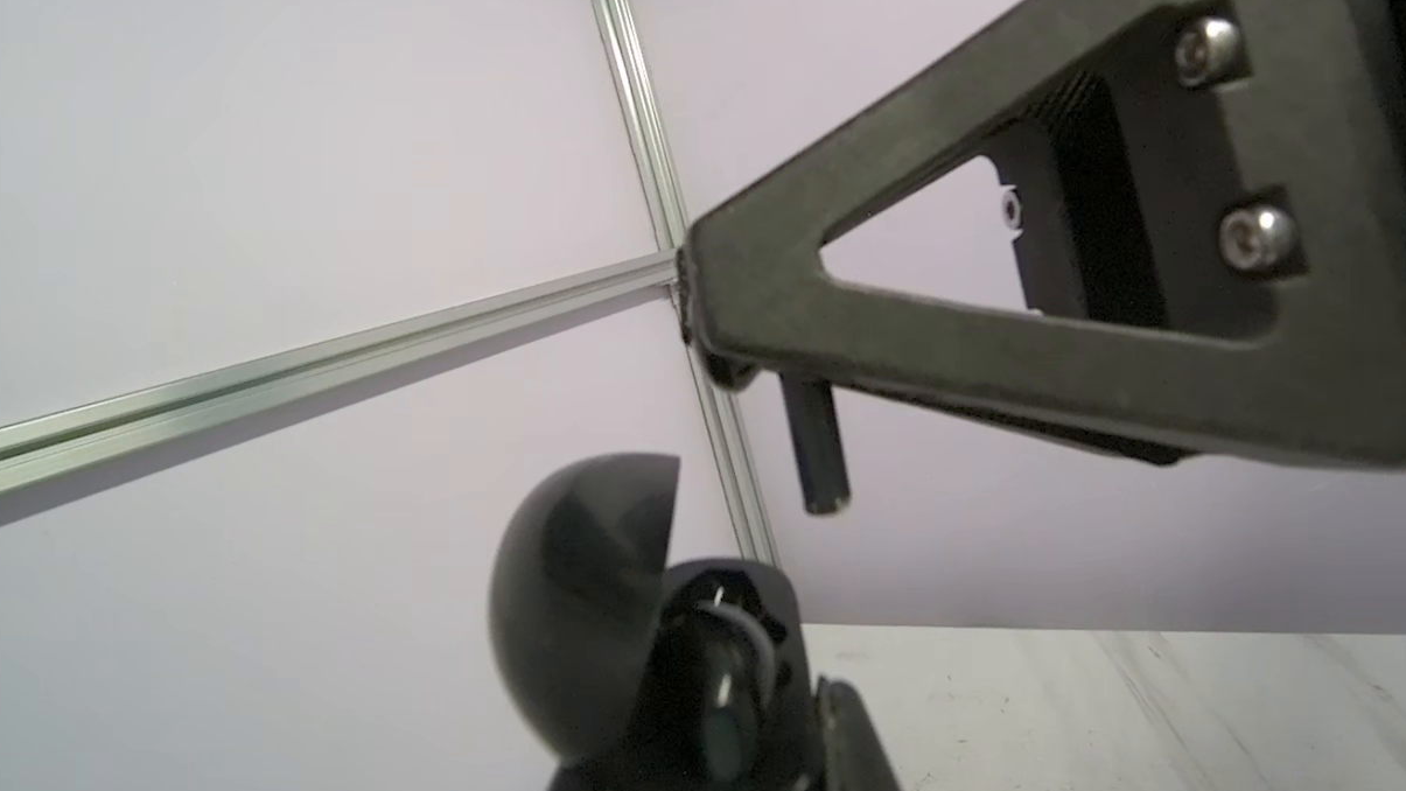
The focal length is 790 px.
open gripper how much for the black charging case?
2.0 cm

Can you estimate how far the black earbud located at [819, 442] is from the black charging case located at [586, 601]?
3.3 cm

